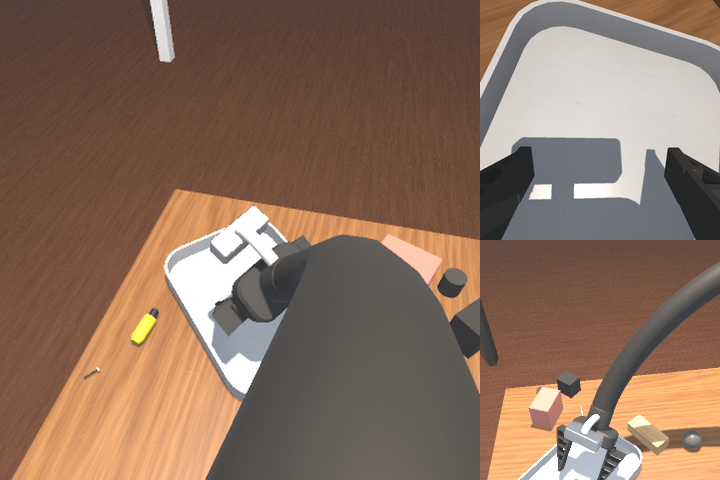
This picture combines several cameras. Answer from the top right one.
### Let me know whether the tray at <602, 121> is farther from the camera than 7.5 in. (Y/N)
N.

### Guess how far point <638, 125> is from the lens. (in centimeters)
From where the picture was taken, point <638, 125> is about 15.1 cm away.

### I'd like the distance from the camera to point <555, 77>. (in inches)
Along the camera's viewing axis, point <555, 77> is 6.0 in out.

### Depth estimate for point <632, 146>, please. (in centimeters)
Seen from the camera, point <632, 146> lies at a depth of 14.6 cm.

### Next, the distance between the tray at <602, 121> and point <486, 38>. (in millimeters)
Going straight from the tray at <602, 121> to point <486, 38> covers 117 mm.

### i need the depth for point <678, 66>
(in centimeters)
Seen from the camera, point <678, 66> lies at a depth of 17.3 cm.

